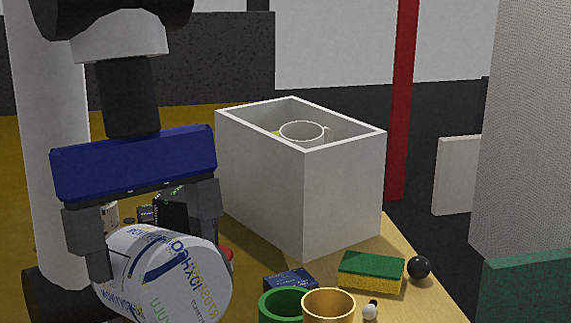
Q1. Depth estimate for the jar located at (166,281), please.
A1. 20.5 in

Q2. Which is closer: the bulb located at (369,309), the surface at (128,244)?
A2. the surface at (128,244)

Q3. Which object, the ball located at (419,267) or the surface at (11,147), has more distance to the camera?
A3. the surface at (11,147)

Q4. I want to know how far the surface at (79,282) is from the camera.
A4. 33.9 in

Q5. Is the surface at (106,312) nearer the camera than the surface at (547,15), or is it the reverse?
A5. the surface at (106,312)

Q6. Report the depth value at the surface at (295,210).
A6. 45.8 in

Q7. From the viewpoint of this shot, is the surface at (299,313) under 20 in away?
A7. no

